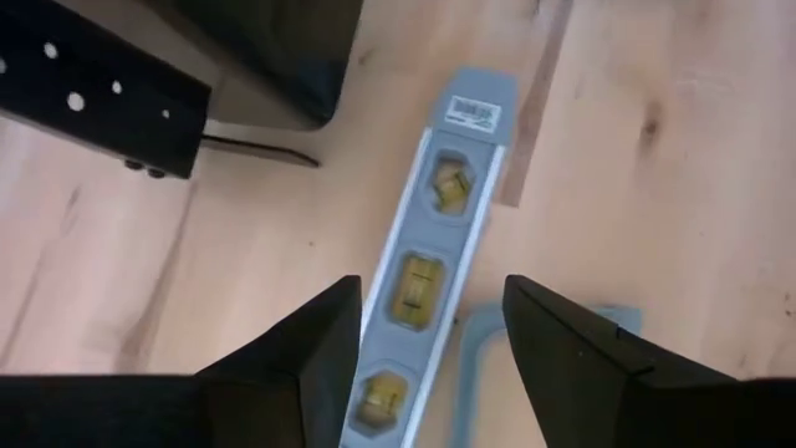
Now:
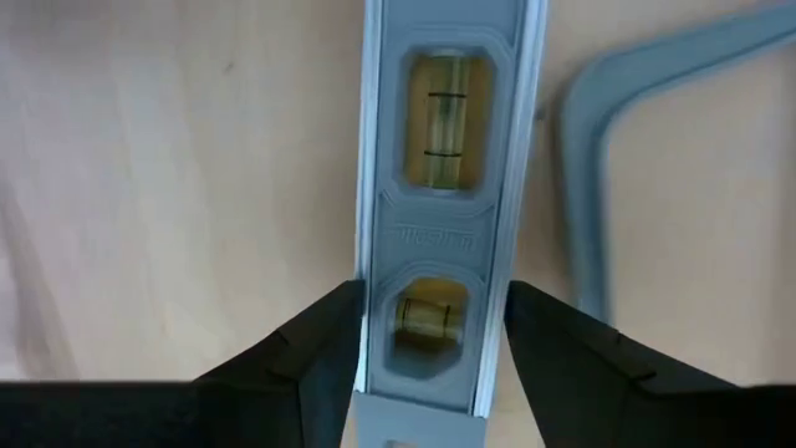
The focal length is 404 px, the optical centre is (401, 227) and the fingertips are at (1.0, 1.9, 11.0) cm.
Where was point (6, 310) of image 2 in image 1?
[132, 322]
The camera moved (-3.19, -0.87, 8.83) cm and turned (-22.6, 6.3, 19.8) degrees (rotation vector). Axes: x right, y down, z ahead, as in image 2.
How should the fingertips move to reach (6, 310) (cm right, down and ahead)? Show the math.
Match in image 1: (132, 322)
Lens distortion: small
Without the rotation = (132, 322) rotated by (22.6, -6.3, -19.8) degrees = (105, 260)
Parallax in x = 105 − 6 = 99 px
Pixels from centre = 105 − 401 = -296 px
Depth = (focal length × move right − pixels from centre × move ahead) ÷ parallax = (404 × (-3.19) − (-296) × 8.83) ÷ 99 = (-1288.76 − (-2613.68)) ÷ 99 = 1324.92 ÷ 99 = 13.4 cm
Right of the camera = (x − centre x) × depth ÷ focal length = (6 − 401) × 13.4 ÷ 404 = -13.1 cm
Down from the camera = (y − centre y) × depth ÷ focal length = (310 − 227) × 13.4 ÷ 404 = 2.8 cm
Offset = (right, down, depth) − fingertips = (-13.1, 2.8, 13.4) − (1.0, 1.9, 11.0) = (-14.1, 0.9, 2.4) cm
Would the fingertips close on that exact spot? no
